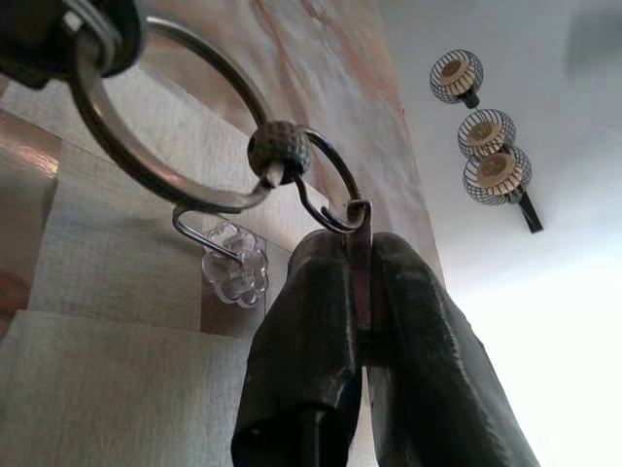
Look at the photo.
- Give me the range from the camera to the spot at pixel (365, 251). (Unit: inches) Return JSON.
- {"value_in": 3.5}
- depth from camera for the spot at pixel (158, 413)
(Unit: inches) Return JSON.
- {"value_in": 3.3}
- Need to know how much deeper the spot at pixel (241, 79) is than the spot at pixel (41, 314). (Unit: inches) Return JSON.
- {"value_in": 0.9}
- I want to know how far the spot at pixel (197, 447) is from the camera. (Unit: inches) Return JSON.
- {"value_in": 3.5}
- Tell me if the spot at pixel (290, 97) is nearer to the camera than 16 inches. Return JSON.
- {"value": true}
